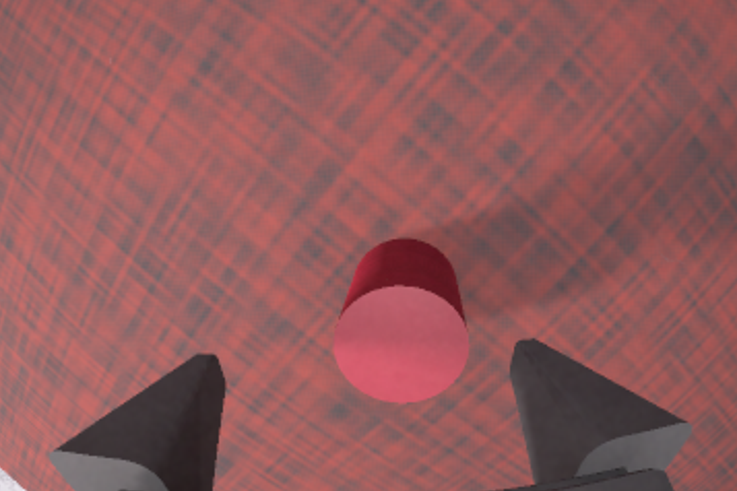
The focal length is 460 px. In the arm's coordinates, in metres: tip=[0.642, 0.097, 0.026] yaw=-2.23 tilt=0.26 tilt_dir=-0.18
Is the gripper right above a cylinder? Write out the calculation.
Cylinder: at (403, 324)
Going straight down, the gripper lands at: (371, 343)
Gap right in the picture ≈ 0.009 m
Gap up in the picture ≈ 0.006 m
Picture right, in the arm's axes = (cos(yaw), sin(yaw)) = (cos(-2.23), sin(-2.23)) = (-0.612, -0.790)
Picture up, in the arm's axes = (-sin(yaw), cos(yaw)) = (0.790, -0.612)
Move = gap right × picture right + gap up × picture up = 0.009 × (-0.612, -0.790) + 0.006 × (0.790, -0.612) = (-0.001, -0.011) m
Goal = tip + move = (0.642, 0.097) + (-0.001, -0.011) = (0.641, 0.086) m
Distance to move = √((-0.001)² + (-0.011)²) = 0.011 m
Lined up (within 0.02 m)? 0.011 < 0.02, so yes
